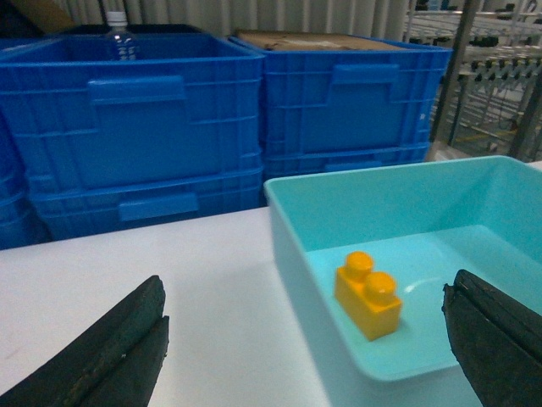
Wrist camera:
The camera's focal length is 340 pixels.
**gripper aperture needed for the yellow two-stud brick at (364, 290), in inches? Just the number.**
2.8

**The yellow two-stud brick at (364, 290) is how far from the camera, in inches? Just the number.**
11.7

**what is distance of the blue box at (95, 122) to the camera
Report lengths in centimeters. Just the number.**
40.6

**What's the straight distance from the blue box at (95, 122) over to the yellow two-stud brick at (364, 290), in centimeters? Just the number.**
35.7

